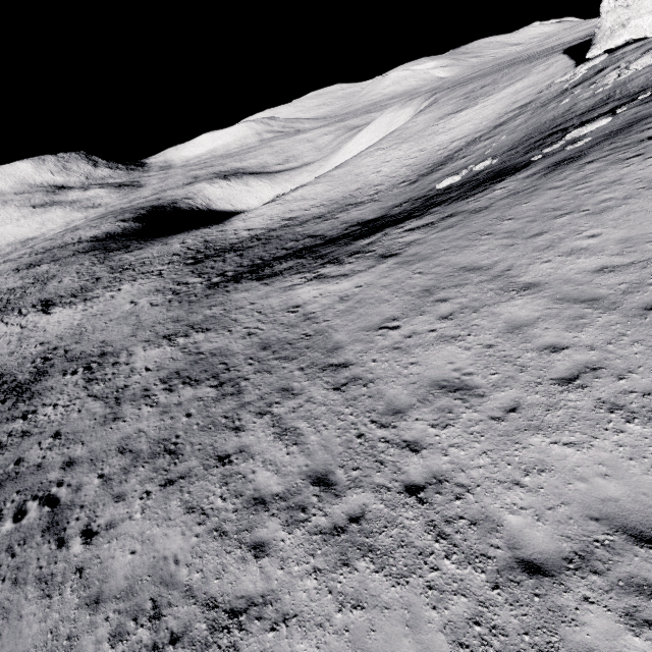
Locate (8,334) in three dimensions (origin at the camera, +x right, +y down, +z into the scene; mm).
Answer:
(-33401, 911, 34312)

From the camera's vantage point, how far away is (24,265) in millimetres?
65000

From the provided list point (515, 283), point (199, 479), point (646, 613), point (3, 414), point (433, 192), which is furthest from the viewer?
point (433, 192)

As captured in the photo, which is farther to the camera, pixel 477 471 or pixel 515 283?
pixel 515 283

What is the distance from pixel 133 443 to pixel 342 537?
948 cm

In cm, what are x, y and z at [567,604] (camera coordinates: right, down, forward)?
(344, 396, 464)

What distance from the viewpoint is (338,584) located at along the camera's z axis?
6031mm

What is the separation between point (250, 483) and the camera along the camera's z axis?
28.7ft

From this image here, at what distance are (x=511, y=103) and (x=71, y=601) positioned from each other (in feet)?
172

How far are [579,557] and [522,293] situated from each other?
7.04 m

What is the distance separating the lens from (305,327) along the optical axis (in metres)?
14.7

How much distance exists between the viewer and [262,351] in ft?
47.5

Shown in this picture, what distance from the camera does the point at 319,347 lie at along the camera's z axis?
504 inches

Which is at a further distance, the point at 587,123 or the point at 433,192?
the point at 433,192

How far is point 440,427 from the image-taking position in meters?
7.70

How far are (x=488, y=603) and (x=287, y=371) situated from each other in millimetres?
8717

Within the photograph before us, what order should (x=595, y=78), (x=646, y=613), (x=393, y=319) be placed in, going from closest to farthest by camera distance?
(x=646, y=613)
(x=393, y=319)
(x=595, y=78)

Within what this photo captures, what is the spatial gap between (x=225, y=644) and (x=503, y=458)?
629 cm

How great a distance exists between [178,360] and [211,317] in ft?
15.1

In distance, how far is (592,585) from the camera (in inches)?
184

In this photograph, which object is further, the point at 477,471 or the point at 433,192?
the point at 433,192

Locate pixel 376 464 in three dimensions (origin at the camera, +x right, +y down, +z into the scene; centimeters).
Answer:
(118, 324, 766)

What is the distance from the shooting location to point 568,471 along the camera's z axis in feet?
19.2
